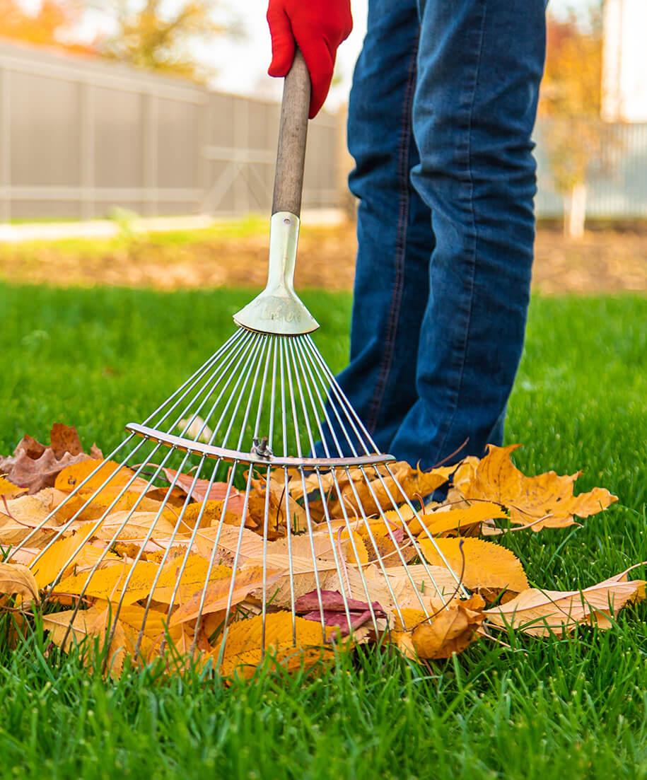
[INFO] the metal ferrule longest visible dimension (m): 0.1
